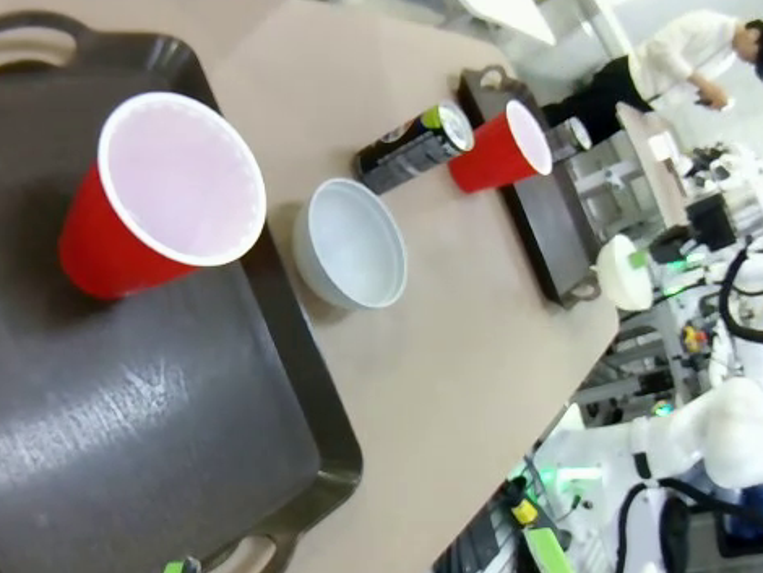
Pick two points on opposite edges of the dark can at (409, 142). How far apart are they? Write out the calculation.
True span: about 4.9 cm
Endpoints: (401, 126), (423, 171)
Span in the image = sqrt((423 - 401)^2 + (171 - 126)^2) = 50 px
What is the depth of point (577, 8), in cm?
323.4
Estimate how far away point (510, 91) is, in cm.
90.2
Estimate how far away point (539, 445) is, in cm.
106.6
